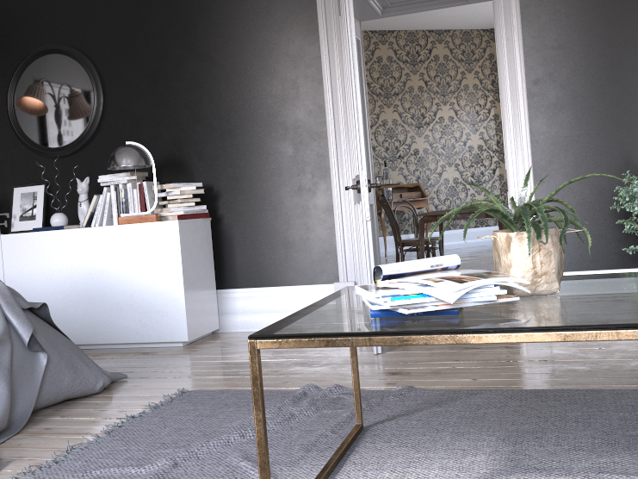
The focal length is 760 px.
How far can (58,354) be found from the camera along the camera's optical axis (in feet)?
12.4

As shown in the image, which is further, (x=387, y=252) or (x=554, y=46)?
(x=387, y=252)

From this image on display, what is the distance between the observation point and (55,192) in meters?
6.20

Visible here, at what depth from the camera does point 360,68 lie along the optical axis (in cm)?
609

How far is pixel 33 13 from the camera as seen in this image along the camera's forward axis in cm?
616

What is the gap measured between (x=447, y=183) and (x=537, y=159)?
337 inches

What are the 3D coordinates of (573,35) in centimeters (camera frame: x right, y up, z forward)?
(167, 134, 509)

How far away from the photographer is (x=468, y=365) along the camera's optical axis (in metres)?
4.04

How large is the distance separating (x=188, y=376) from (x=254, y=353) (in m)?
2.47

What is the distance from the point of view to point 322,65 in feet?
18.1

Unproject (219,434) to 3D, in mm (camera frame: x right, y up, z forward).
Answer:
(-398, -782, 3065)

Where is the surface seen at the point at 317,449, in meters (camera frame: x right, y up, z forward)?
(-0.01, -0.76, 2.79)

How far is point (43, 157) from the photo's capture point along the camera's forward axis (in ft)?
20.4

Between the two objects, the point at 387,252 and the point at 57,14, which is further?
the point at 387,252

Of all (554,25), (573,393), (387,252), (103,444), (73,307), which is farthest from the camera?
(387,252)

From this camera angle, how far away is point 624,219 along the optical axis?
508 cm

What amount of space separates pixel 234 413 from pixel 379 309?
1525 millimetres

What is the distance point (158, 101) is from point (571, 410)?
158 inches

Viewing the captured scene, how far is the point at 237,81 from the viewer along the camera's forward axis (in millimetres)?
5727

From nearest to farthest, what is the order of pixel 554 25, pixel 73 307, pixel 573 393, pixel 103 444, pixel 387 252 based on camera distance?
pixel 103 444 < pixel 573 393 < pixel 554 25 < pixel 73 307 < pixel 387 252

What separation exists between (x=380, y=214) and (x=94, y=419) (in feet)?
30.7

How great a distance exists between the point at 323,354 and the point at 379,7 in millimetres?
2769

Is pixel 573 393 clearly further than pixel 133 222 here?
No
